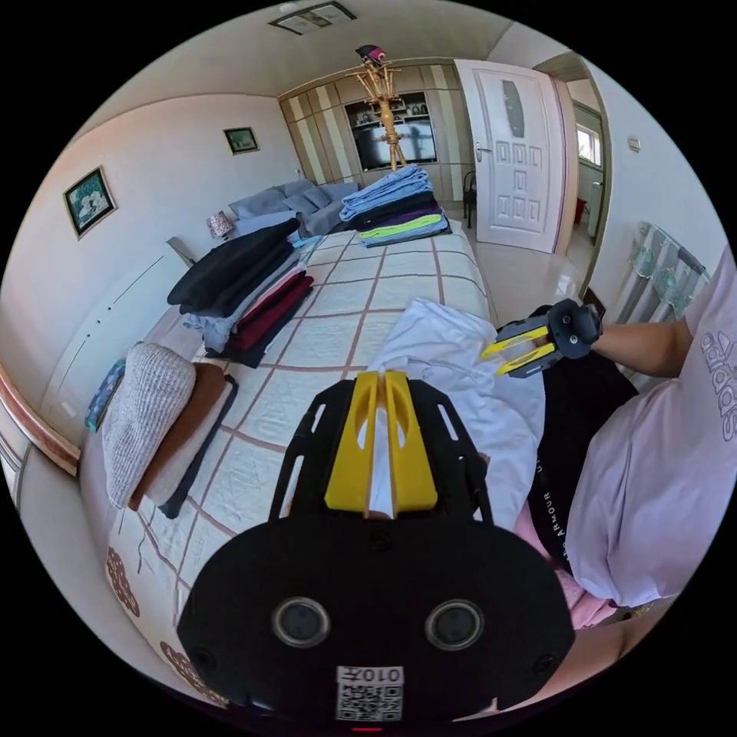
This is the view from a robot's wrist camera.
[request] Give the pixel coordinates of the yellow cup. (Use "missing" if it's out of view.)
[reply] missing
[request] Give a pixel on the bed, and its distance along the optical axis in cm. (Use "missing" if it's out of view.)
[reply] 338,307, 65 centimetres
